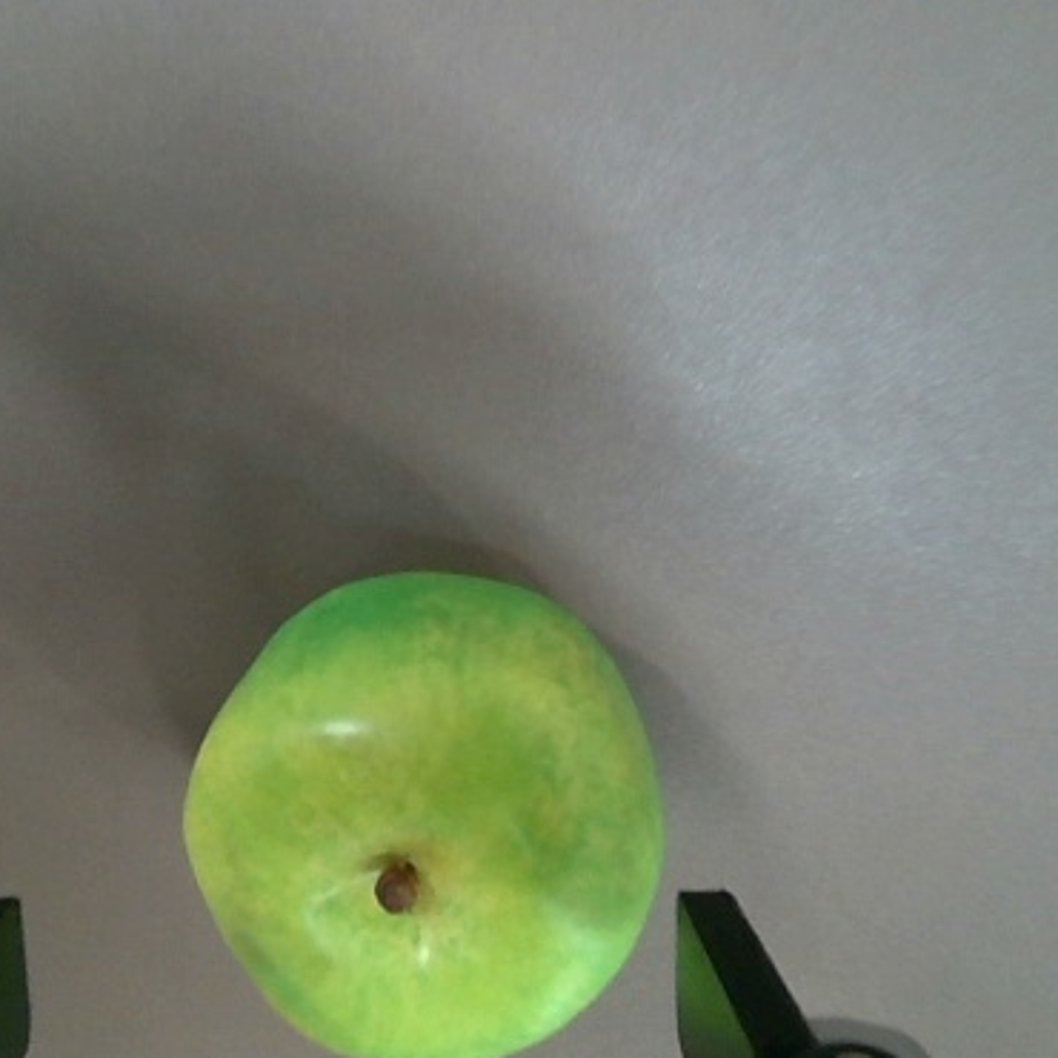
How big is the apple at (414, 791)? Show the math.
Physical size ≈ 7.5 cm
Edges: (319, 601), (538, 1039)
Apparent size = √((538 - 319)² + (1039 - 601)²) = 490 px
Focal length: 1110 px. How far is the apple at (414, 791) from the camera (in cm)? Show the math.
Depth = focal length × physical size / apparent size = 1110 × 7.5 / 490 = 17.0 cm
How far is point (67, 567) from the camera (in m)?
0.229
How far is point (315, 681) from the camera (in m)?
0.165
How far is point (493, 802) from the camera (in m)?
0.156
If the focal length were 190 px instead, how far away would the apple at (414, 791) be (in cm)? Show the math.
Depth = focal length × physical size / apparent size = 190 × 7.5 / 490 = 2.9 cm
